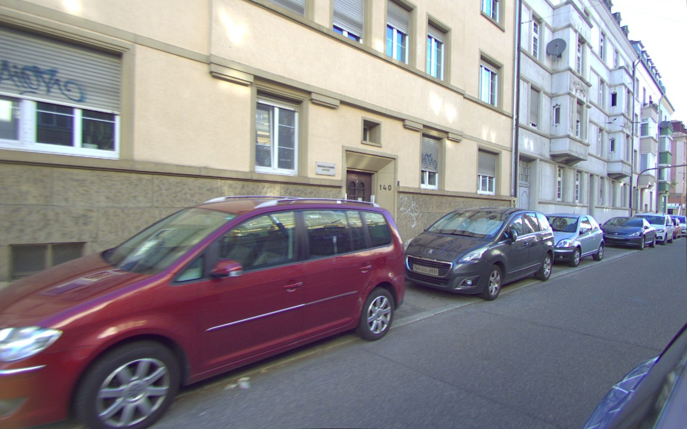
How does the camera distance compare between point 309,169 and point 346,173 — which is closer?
point 309,169

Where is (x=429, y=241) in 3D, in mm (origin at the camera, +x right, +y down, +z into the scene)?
(1713, 573, 6700)

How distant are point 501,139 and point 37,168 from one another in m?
14.7

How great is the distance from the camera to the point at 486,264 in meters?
6.06

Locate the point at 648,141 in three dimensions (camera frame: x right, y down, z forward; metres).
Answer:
(29.28, -6.31, 33.64)

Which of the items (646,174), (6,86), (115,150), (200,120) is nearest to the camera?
(6,86)

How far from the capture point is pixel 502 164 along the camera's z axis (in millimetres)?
14808

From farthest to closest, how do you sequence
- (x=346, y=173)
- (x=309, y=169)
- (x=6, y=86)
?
(x=346, y=173) → (x=309, y=169) → (x=6, y=86)

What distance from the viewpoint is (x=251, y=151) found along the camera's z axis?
24.2 feet

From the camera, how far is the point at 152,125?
6.18m

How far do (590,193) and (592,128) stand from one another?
404cm

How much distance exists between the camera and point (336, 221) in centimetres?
400

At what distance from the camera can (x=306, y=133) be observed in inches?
326

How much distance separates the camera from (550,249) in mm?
8459

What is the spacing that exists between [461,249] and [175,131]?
217 inches

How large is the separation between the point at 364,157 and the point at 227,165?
13.0 feet

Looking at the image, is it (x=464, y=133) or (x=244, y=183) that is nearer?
(x=244, y=183)

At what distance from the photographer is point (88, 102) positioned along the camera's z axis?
5.71 m

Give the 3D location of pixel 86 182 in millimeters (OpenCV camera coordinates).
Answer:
(-3927, -426, 5534)

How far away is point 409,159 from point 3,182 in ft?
29.6

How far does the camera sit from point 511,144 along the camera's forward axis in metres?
15.2

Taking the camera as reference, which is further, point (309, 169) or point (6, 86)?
point (309, 169)

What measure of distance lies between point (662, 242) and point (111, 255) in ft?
82.2
